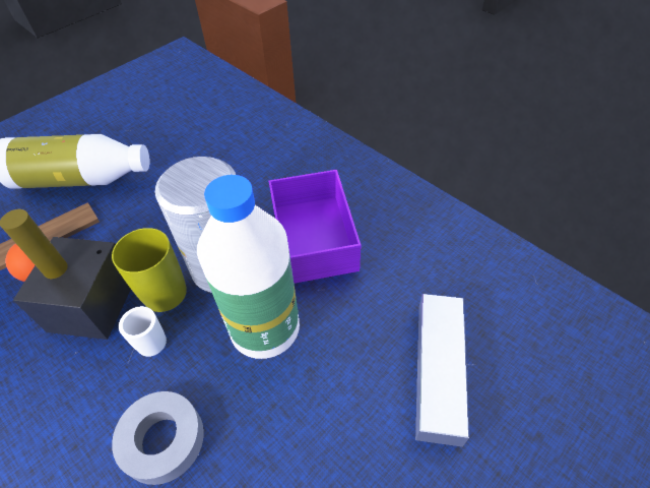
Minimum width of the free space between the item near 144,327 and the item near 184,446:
0.042 m
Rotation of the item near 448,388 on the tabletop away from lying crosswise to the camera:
82 degrees
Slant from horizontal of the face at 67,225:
0 degrees
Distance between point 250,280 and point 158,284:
0.132 m
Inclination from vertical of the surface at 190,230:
0 degrees
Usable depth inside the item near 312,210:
0.040 m
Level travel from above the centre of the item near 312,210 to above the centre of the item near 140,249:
0.159 m
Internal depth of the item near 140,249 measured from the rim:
0.066 m
